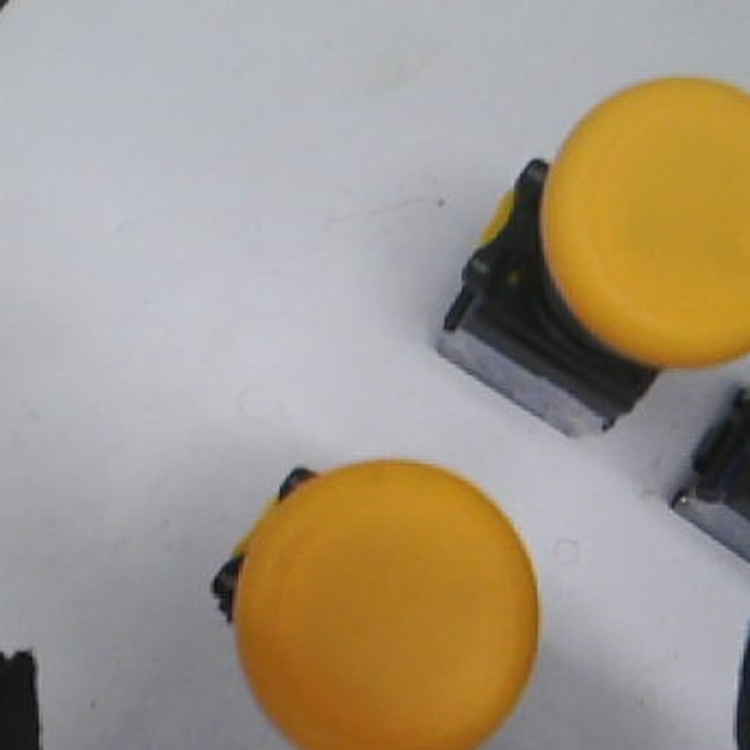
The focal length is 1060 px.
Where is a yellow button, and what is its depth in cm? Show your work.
Pixel: (681, 204)
Edges: (683, 79), (683, 365)
Span in pixels = 365 - 79 = 286 px
Physical span ~ 3.8 cm
Depth = focal length * physical span / span in pixels = 1060 * 3.8 / 286 = 14.1 cm
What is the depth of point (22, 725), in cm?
10.5
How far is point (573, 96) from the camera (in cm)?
22.1
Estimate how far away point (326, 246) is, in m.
0.211
